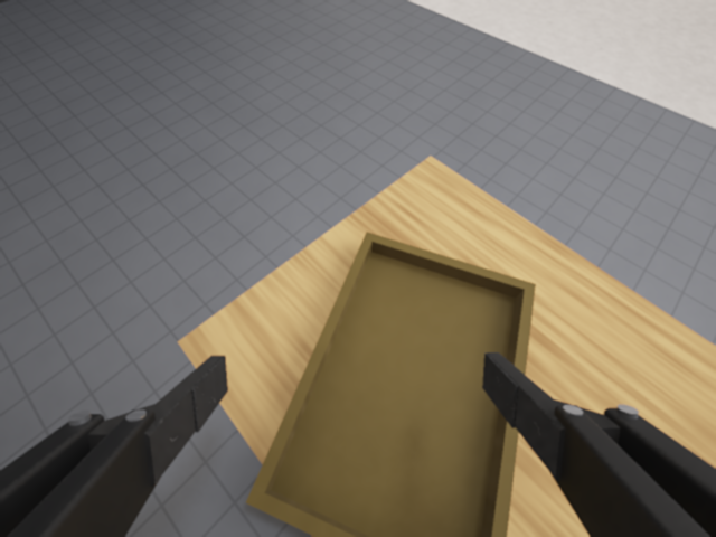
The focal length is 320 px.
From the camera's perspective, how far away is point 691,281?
0.239m

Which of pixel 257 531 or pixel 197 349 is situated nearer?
pixel 257 531

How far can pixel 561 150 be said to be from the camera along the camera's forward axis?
307 mm

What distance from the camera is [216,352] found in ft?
0.686

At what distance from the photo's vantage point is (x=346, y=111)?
1.093 ft

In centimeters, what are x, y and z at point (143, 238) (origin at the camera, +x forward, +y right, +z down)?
(25.3, -16.8, -2.3)

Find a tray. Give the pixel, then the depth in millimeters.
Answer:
(402, 404), 192 millimeters

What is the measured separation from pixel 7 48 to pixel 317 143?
41.2cm

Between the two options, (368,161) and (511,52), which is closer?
(368,161)

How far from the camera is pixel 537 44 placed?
218.1 centimetres

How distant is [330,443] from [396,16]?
0.510m

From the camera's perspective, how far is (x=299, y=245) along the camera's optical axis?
0.251 m

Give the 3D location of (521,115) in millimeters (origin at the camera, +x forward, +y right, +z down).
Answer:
(333, 169, -157)

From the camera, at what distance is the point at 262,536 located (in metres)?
0.164

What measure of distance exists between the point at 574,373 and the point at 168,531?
247mm

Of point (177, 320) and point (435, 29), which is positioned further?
point (435, 29)

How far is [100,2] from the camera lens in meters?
0.444

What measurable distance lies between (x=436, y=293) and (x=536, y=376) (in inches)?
3.15
